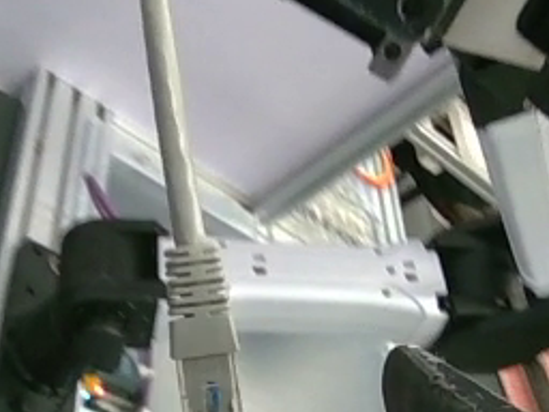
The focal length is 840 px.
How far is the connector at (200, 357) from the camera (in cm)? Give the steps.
Actual size ≈ 1.2 cm
Edges: (177, 362), (236, 351)
Size in the image = sqrt((236 - 177)^2 + (362 - 351)^2) = 60 px
Distance = focal length * actual size / size in the image = 840 * 1.2 / 60 = 16.8 cm
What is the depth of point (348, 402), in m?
0.897
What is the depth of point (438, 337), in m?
0.568
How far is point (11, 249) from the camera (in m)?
0.673
